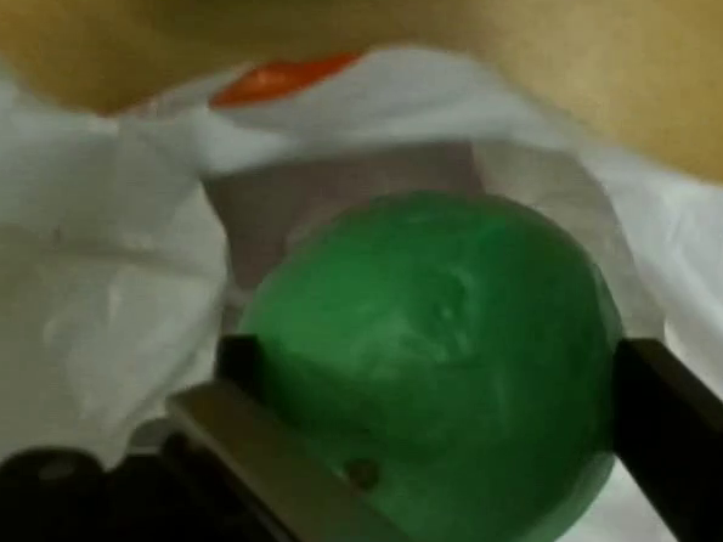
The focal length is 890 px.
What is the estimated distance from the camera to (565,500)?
14.8cm

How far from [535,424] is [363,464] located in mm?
27

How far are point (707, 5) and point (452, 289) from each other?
22.1 centimetres

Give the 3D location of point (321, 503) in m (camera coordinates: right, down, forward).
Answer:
(-0.004, 0.025, 0.097)

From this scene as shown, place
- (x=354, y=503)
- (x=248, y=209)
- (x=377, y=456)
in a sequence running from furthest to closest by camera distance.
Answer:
(x=248, y=209)
(x=377, y=456)
(x=354, y=503)

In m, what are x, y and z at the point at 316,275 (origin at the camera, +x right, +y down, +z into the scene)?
(-0.008, 0.001, 0.152)

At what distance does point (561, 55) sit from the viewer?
1.025 feet

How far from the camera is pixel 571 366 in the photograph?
149 millimetres

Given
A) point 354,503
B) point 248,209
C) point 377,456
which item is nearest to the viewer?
point 354,503

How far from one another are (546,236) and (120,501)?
0.279ft

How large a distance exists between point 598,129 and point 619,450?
0.17 meters

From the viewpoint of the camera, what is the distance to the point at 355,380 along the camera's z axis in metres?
0.14

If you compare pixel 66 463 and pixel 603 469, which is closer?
pixel 66 463

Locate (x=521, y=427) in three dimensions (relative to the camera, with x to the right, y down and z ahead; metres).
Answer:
(0.024, 0.024, 0.142)

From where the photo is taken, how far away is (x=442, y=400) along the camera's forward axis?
13.9 centimetres

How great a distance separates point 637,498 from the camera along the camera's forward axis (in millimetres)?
307

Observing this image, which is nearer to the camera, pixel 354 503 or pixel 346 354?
pixel 354 503

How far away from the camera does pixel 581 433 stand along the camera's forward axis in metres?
0.15

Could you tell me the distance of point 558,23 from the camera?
0.31 meters

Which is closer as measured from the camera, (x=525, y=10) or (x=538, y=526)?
(x=538, y=526)

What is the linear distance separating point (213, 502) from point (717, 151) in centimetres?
26.1

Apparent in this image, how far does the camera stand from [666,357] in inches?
6.39

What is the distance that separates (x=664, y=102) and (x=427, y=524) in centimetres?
21.9
